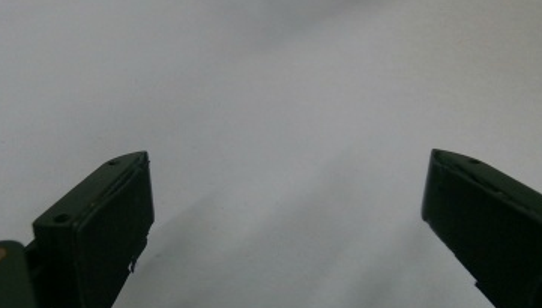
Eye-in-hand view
Prompt: Say whether the point at [427, 56] sits closer to the lens than the point at [404, 137] does.
Response: No

Prompt: If you measured from the camera, would the point at [158, 14] or the point at [476, 17] be closer?
Response: The point at [158, 14]

Prompt: What's the depth of the point at [446, 268] in this frame?
Response: About 12 centimeters

Prompt: Distance of the point at [204, 307] from the lens?
Response: About 11 centimeters

Prompt: Give the depth of the point at [95, 60] relative to the camera.
Response: About 16 centimeters

Prompt: Could you work out the distance between the point at [204, 307] and the point at [404, 137]?
Response: About 11 centimeters

